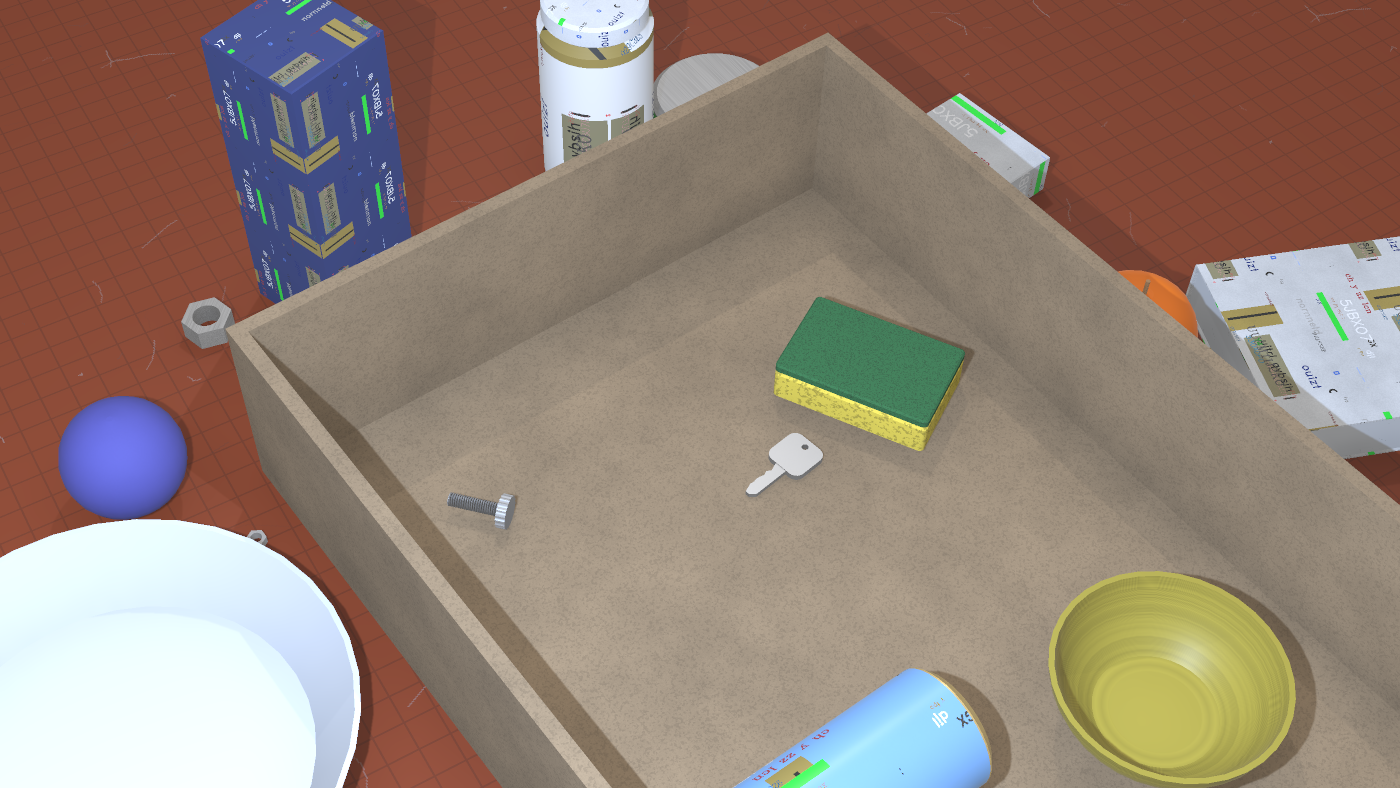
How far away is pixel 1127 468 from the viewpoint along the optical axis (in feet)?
3.451

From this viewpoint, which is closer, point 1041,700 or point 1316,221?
point 1041,700

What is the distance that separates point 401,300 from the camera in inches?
39.72

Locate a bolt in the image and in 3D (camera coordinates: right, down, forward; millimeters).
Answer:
[487, 507], at (-115, 62, 1012)

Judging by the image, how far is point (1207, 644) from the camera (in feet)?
3.159

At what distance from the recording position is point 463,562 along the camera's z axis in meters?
1.003

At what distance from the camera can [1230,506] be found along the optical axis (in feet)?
3.250

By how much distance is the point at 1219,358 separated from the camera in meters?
0.953

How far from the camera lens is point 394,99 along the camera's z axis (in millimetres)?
1240

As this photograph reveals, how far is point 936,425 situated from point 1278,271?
0.232 m

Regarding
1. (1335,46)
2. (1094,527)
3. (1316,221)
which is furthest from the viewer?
(1335,46)

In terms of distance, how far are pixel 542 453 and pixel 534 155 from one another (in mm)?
247

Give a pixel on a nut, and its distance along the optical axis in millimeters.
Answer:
[203, 315], 1107 millimeters

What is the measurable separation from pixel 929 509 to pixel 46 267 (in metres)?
0.555

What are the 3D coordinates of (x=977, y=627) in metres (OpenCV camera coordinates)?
(0.147, 0.123, 0.984)

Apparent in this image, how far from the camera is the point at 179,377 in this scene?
3.556ft

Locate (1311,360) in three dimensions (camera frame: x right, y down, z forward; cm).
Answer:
(35.1, -1.9, 106.8)

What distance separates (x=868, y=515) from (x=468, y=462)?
0.226 metres

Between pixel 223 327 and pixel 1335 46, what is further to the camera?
pixel 1335 46
